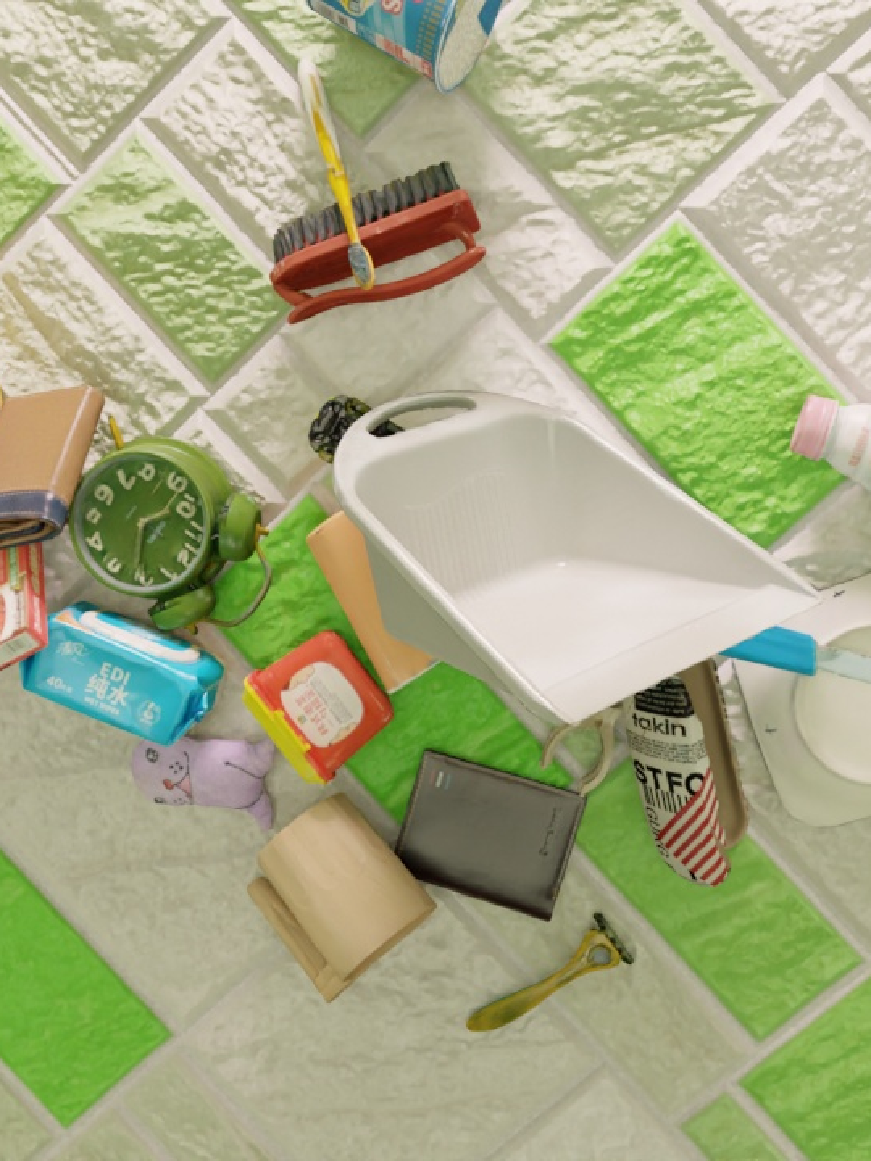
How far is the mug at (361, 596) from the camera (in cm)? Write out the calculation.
Edge pixels: (322, 521), (412, 680)
True size ≈ 12.5 cm
Size in the image = √((412 - 322)² + (680 - 521)²) = 183 px
Focal length ≈ 1480 px
Depth = focal length · true size / size in the image = 1480 · 12.5 / 183 = 101.1 cm
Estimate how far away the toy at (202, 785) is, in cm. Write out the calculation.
Edge pixels: (130, 763), (272, 769)
True size ≈ 10.2 cm
Size in the image = √((272 - 130)² + (769 - 763)²) = 142 px
Depth = focal length · true size / size in the image = 1480 · 10.2 / 142 = 106.3 cm
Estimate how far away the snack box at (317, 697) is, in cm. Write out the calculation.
Edge pixels: (253, 671), (334, 777)
True size ≈ 9.3 cm
Size in the image = √((334 - 253)² + (777 - 671)²) = 133 px
Depth = focal length · true size / size in the image = 1480 · 9.3 / 133 = 103.5 cm
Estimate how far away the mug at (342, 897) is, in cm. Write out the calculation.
Edge pixels: (282, 828), (386, 953)
True size ≈ 11.4 cm
Size in the image = √((386 - 282)² + (953 - 828)²) = 163 px
Depth = focal length · true size / size in the image = 1480 · 11.4 / 163 = 103.5 cm
